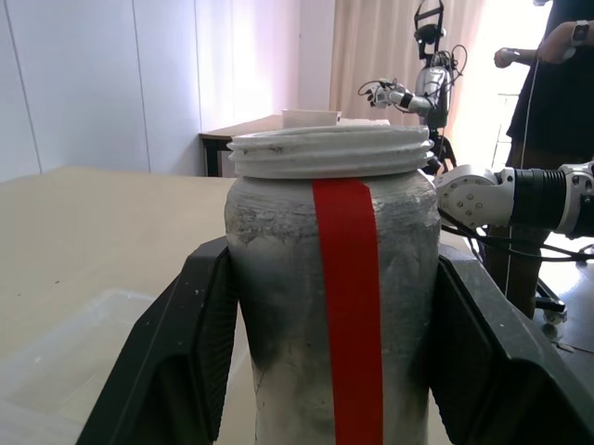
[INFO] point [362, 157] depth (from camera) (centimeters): 6.8
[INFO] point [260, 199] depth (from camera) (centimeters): 7.1
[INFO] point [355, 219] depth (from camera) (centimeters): 6.4
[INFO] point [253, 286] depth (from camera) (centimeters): 7.4
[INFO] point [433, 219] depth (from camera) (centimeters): 7.2
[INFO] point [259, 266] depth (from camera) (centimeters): 7.2
